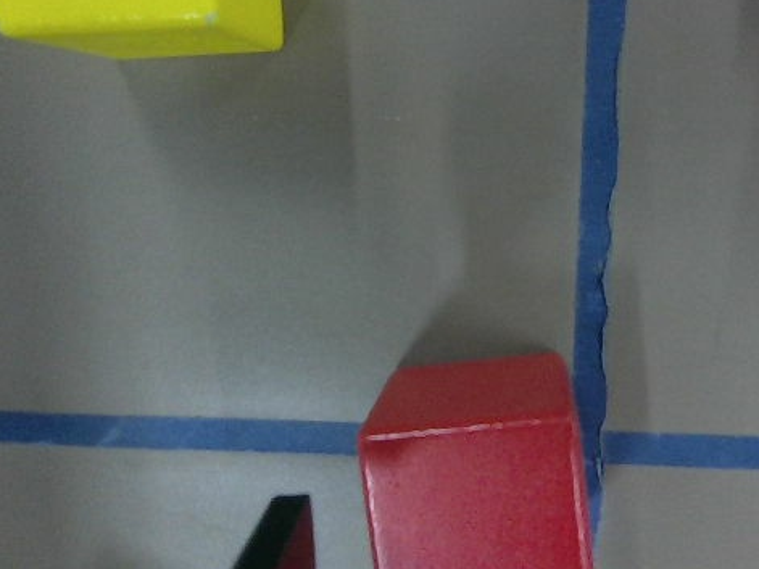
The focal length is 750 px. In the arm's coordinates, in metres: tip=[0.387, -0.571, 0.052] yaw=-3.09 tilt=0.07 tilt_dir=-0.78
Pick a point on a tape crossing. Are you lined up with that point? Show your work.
Tape crossing: at (608, 452)
Going straight down, the gripper lands at: (535, 497)
Error right in the picture ≈ 0.022 m
Error up in the picture ≈ -0.006 m (as if seen from straight overhead; perspective puts the point's pixel above the landing spot)
Picture right, in the arm's axes = (cos(yaw), sin(yaw)) = (cos(-3.09), sin(-3.09)) = (-0.999, -0.052)
Picture up, in the arm's axes = (-sin(yaw), cos(yaw)) = (0.052, -0.999)
Move = error right * picture right + error up * picture up = 0.022 * (-0.999, -0.052) + (-0.006) * (0.052, -0.999) = (-0.022, 0.005) m
Goal = tip + move = (0.387, -0.571) + (-0.022, 0.005) = (0.365, -0.566) m
Distance to move = sqrt((-0.022)^2 + 0.005^2) = 0.023 m
Lined up (within 0.02 m)? 0.023 >= 0.02, so no
